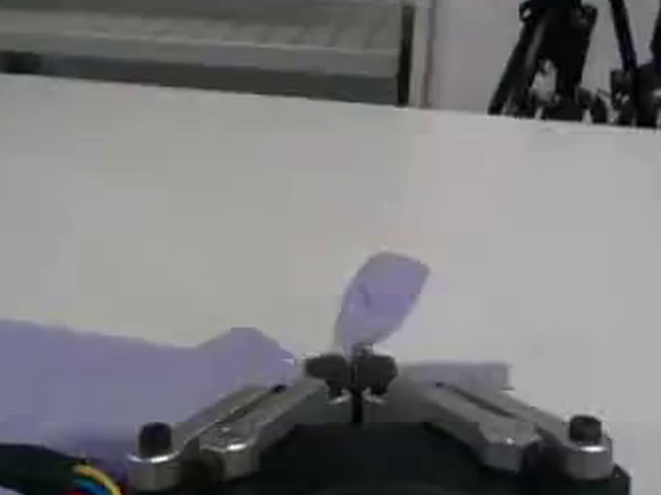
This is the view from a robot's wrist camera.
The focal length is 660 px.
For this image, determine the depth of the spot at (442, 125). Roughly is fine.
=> The spot at (442, 125) sits about 60cm away.
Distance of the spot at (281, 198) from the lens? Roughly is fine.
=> Roughly 47cm.
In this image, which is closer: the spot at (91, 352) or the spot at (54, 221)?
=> The spot at (91, 352), it seems.
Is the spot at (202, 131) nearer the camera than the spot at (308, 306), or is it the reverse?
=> Going with the spot at (308, 306).
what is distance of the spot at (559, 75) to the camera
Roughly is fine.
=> Looks like 97cm.
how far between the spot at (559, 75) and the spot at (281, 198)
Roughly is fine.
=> Best guess: 66cm.
